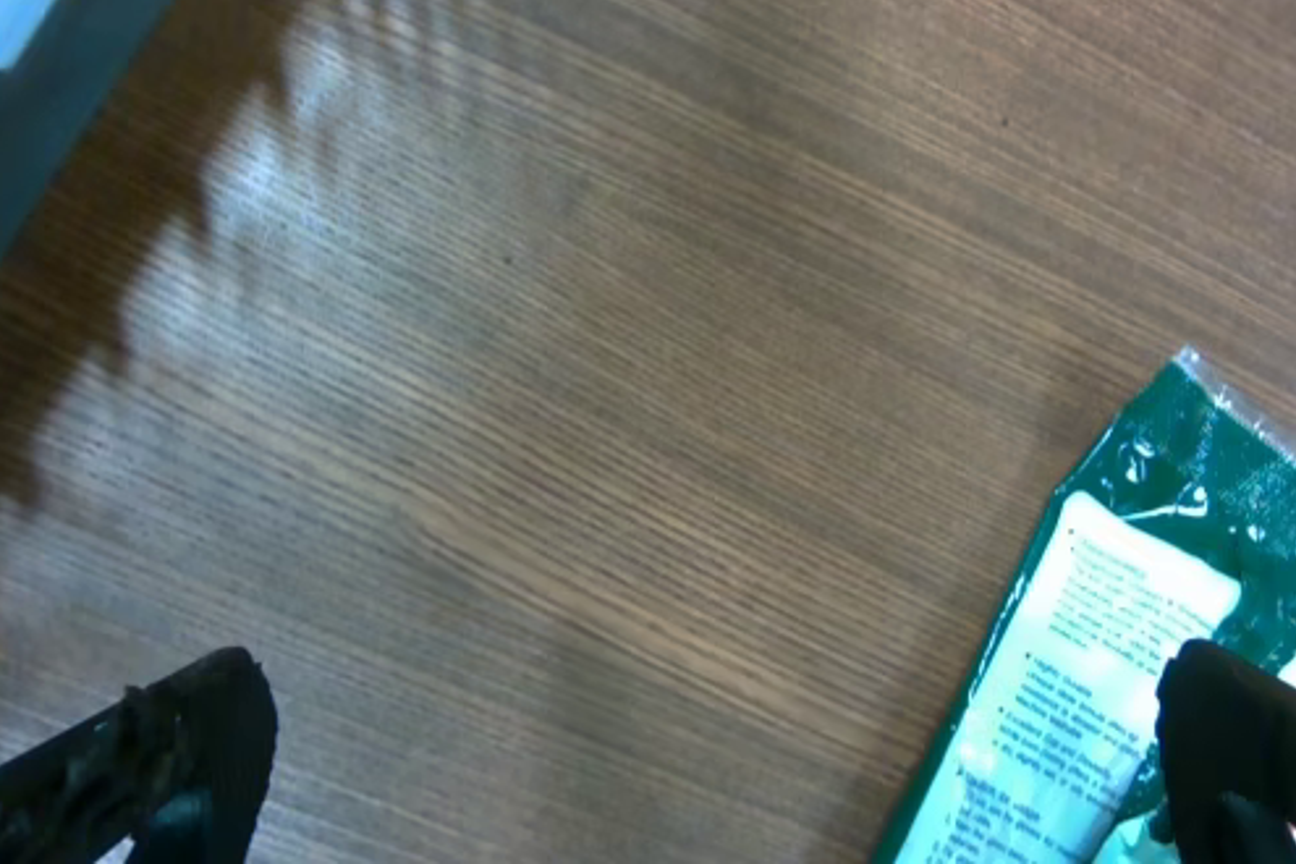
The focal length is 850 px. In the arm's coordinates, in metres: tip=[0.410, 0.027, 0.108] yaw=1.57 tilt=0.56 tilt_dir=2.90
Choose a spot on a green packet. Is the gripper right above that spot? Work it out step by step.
Green packet: pixel (1213, 538)
Spot straight below the gripper: (643, 568)
Gap right in the image ≈ 0.153 m
Gap up in the image ≈ 0.007 m
Image right, in the arm's axes = (cos(yaw), sin(yaw)) = (cos(1.57), sin(1.57)) = (0.001, 1.000)
Image up, in the arm's axes = (-sin(yaw), cos(yaw)) = (-1.000, 0.001)
Move = gap right * image right + gap up * image up = 0.153 * (0.001, 1.000) + 0.007 * (-1.000, 0.001) = (-0.007, 0.153) m
New position = tip + move = (0.410, 0.027) + (-0.007, 0.153) = (0.403, 0.180) m
Length of the move = sqrt((-0.007)^2 + 0.153^2) = 0.153 m
Lined up (within 0.02 m)? 0.153 >= 0.02, so no
